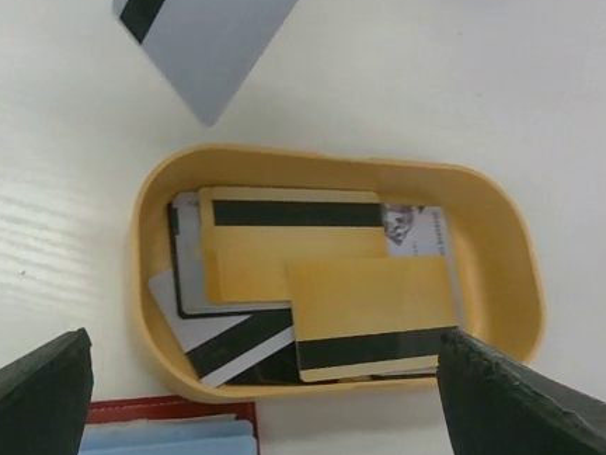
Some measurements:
The left-right offset of the card at (373,305) with respect to the end effector is 0.050 metres to the right.
The fingertips would come level with the tan oval tray at (493,246) after a forward move of 0.123 metres.
Looking down the gripper's axis, the fingertips are behind the card at (373,305) by 0.085 metres.
The tan oval tray at (493,246) is positioned to the gripper's right.
